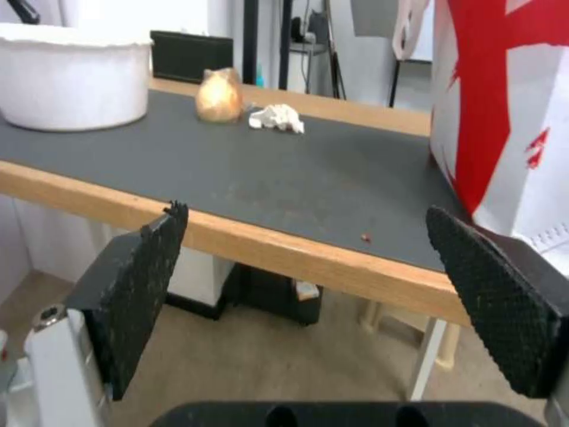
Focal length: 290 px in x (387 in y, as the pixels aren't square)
Query: depth of the takeout bag
Use meters. Roughly is fine.
Result: 0.23
Query: Actual length of the crumpled white tissue, please. Use meters. Roughly is fine.
Result: 0.09
Query: what's the real distance the takeout bag to the white round bowl
Use meters. Roughly is fine.
Result: 0.48
